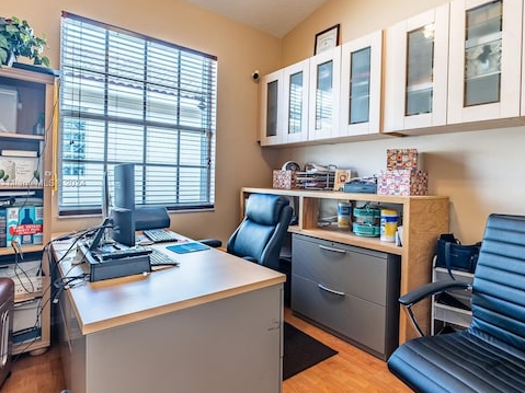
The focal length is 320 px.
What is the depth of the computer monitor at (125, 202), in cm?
152.3
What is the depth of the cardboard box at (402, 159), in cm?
234.4
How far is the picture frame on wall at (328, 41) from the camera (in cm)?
313.3
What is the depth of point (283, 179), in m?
3.090
